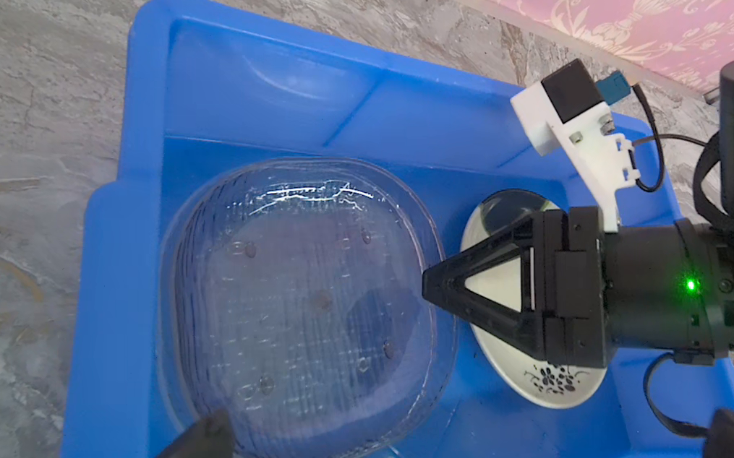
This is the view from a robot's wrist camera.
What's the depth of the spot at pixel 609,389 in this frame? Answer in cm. About 38 cm.
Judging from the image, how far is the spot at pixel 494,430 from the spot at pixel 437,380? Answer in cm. About 7 cm.
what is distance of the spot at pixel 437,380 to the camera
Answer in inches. About 11 in.
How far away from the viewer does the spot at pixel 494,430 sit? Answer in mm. About 322 mm.
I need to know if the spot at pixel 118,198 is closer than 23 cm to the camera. Yes.
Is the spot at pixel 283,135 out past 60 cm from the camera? No.
